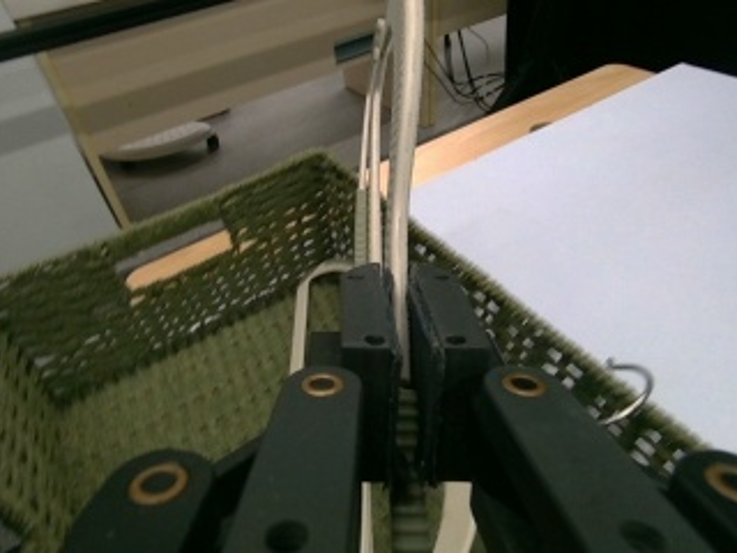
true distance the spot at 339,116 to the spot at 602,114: 152.6 centimetres
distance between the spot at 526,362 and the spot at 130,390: 28.5 centimetres
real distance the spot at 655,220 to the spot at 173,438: 46.0 centimetres
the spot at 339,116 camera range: 204.1 centimetres
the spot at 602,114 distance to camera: 64.2 centimetres
